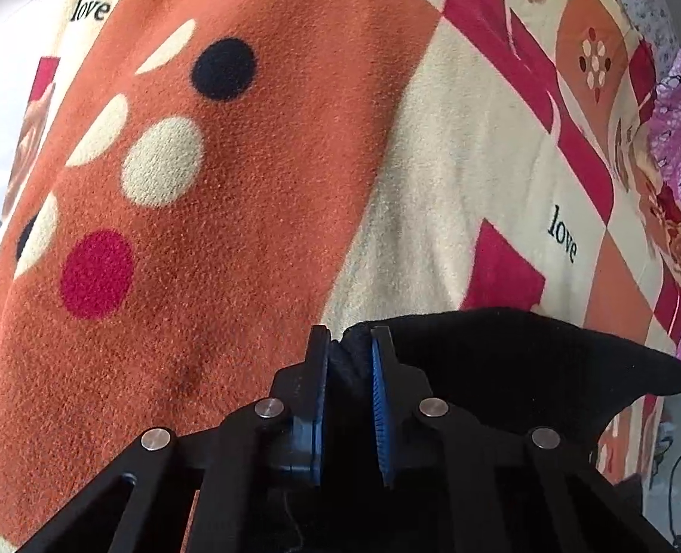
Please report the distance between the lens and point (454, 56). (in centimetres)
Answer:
19.3
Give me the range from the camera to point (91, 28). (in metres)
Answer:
0.195
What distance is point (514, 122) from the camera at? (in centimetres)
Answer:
22.1
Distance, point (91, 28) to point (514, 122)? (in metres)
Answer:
0.339
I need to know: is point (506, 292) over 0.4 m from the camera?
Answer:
no
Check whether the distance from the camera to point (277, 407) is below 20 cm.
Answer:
yes
